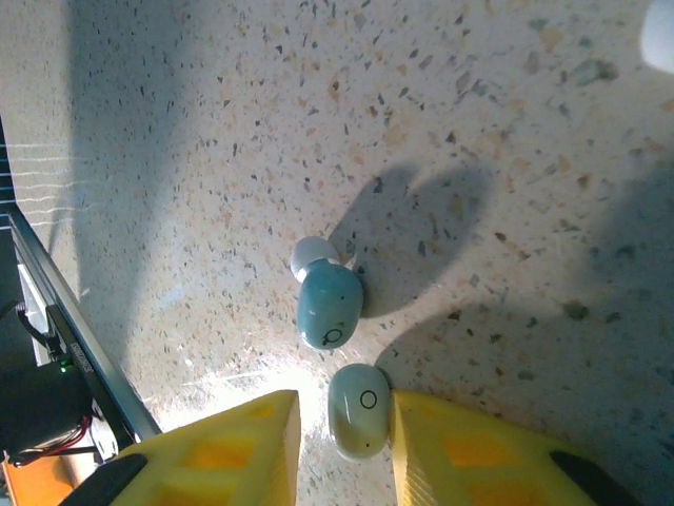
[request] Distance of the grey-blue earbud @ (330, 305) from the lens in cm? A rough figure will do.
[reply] about 9 cm
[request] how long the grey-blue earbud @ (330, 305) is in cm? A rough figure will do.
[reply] about 3 cm
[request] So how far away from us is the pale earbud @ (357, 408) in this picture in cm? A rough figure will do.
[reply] about 10 cm
